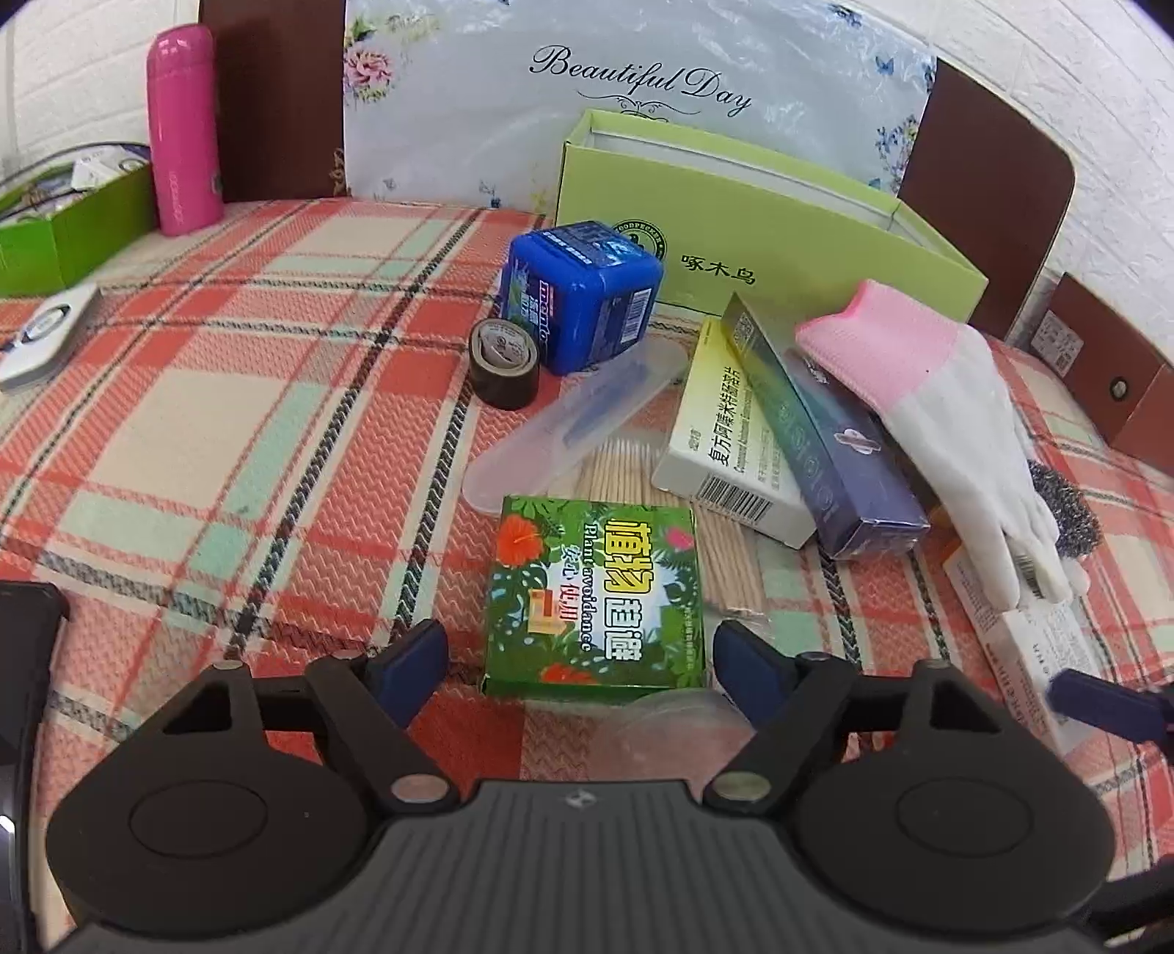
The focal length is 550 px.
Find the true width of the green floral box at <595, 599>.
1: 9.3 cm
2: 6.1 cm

2

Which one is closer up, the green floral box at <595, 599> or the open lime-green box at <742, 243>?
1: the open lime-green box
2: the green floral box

2

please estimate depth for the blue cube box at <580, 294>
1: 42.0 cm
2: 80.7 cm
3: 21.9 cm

3

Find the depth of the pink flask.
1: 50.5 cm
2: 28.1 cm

2

